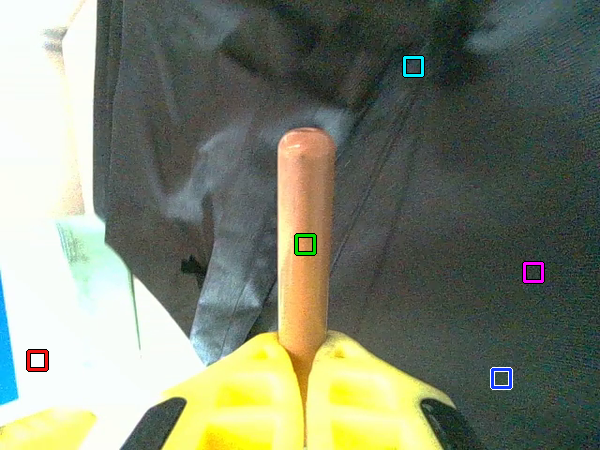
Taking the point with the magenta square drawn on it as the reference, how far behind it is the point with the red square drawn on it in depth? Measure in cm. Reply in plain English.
With the point with the magenta square drawn on it set to zero depth, the point with the red square drawn on it sits at 46.0 cm.
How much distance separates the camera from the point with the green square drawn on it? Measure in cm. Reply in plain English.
In camera coordinates, the point with the green square drawn on it has a depth of 7.2 cm.
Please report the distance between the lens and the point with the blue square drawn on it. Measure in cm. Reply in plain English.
From the viewpoint of this photo, the point with the blue square drawn on it is 15.2 cm away.
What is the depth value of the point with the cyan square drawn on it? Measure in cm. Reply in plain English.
Seen from the camera, the point with the cyan square drawn on it lies at a depth of 16.1 cm.
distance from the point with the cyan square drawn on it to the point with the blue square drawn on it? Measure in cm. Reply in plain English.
Going straight from the point with the cyan square drawn on it to the point with the blue square drawn on it covers 13.8 cm.
